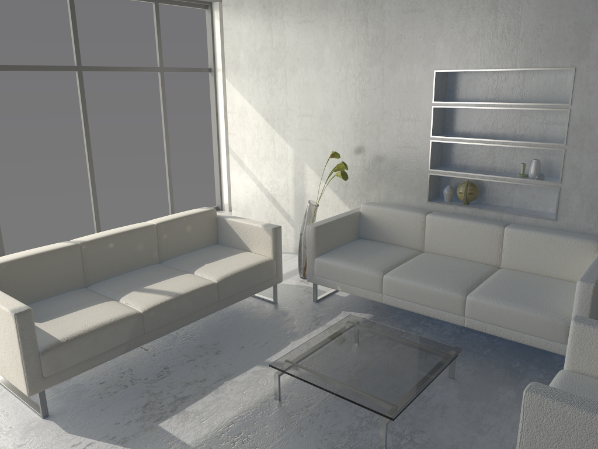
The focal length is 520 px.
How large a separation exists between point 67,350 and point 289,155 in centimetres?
278

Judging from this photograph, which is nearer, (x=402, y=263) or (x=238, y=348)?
(x=238, y=348)

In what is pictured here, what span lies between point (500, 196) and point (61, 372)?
10.3 ft

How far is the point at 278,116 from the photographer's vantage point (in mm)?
4807

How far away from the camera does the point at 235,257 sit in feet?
12.3

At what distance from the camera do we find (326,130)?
4495 mm

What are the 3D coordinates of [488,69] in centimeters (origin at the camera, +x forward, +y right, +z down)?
(354, 129, -105)

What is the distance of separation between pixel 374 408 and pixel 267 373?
0.82 m

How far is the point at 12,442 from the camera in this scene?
2412 mm

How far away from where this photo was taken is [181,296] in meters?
3.13

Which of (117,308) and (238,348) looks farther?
(238,348)

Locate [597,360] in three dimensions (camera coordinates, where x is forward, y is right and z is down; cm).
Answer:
(221, 127, 58)

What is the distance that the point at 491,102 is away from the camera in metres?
3.57

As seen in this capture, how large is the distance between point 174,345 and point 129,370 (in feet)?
1.16

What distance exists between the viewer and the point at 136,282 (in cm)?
331

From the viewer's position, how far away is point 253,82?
491cm

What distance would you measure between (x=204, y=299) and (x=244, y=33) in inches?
109

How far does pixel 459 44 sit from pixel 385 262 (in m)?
1.61

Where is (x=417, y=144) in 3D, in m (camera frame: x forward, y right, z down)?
(3.99, 0.91, -0.62)

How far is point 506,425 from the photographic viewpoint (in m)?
2.50

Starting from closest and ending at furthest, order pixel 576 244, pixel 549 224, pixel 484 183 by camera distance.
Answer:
pixel 576 244 → pixel 549 224 → pixel 484 183

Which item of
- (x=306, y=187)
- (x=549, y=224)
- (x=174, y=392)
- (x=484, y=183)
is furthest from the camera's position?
(x=306, y=187)

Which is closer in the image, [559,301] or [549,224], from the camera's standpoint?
[559,301]
